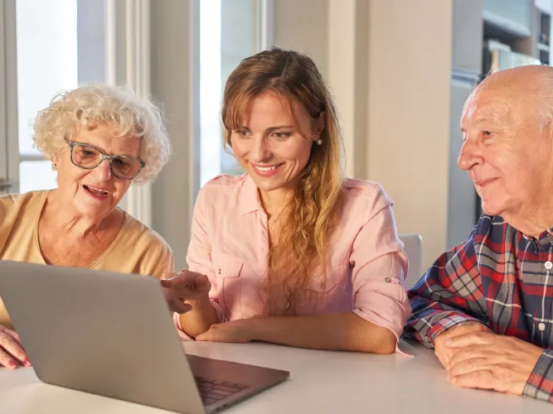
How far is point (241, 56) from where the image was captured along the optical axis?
3.70m

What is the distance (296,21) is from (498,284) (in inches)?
115

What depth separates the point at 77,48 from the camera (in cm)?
292

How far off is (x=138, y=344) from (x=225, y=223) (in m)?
0.77

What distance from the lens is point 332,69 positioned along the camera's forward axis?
4.33 metres

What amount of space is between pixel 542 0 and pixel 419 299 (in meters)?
4.51

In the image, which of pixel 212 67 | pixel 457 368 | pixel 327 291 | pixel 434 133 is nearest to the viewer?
pixel 457 368

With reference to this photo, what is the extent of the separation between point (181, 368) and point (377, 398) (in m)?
0.30

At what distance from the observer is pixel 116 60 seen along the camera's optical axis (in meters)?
2.94

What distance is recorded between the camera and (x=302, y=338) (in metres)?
1.39

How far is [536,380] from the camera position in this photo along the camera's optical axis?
3.56ft

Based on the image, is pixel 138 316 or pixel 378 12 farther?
pixel 378 12

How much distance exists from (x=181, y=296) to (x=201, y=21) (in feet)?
7.53

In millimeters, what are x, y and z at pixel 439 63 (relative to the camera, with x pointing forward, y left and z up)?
(4070, -940, 832)

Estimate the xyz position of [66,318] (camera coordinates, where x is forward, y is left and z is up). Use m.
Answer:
(1.02, 0.30, -0.16)

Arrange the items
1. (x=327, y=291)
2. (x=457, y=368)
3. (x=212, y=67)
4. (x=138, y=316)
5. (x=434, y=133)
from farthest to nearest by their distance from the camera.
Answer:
(x=434, y=133) → (x=212, y=67) → (x=327, y=291) → (x=457, y=368) → (x=138, y=316)

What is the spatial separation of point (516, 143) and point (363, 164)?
3113mm

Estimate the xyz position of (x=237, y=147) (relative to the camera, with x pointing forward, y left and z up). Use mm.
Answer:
(1651, 91, 139)

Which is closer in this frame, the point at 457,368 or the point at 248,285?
the point at 457,368

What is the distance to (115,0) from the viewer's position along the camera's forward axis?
9.61 ft

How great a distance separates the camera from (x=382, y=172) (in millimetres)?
4382

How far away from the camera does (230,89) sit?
162cm

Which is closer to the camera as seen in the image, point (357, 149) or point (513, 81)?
point (513, 81)
